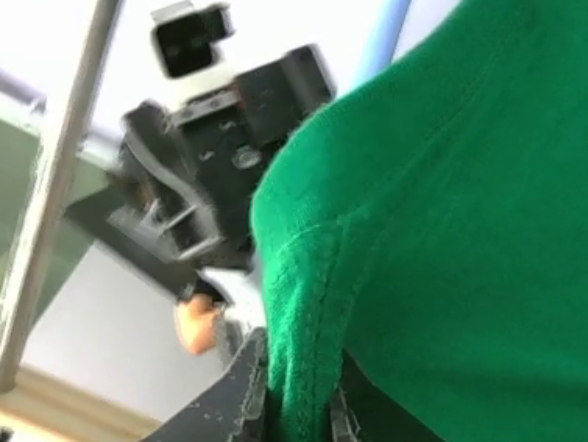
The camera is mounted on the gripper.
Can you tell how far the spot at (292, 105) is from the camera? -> The camera sees the spot at (292, 105) at a depth of 0.408 m.
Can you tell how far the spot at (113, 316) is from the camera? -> The camera sees the spot at (113, 316) at a depth of 1.280 m.
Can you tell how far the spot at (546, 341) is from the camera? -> The camera sees the spot at (546, 341) at a depth of 0.175 m.
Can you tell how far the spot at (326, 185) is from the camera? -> The camera sees the spot at (326, 185) at a depth of 0.123 m.
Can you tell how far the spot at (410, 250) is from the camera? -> The camera sees the spot at (410, 250) at a depth of 0.156 m.
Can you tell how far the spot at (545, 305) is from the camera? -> The camera sees the spot at (545, 305) at a depth of 0.176 m.
